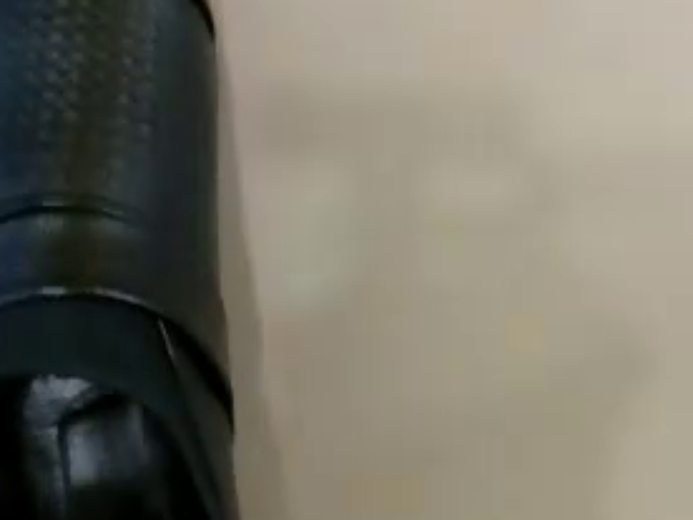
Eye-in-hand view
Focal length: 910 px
the spot at 623,146 distance from lens: 27.9 cm
distance from camera to the spot at 628,403: 28.4 cm
the spot at 257,438 depth: 27.6 cm
range to the spot at 179,292: 19.7 cm
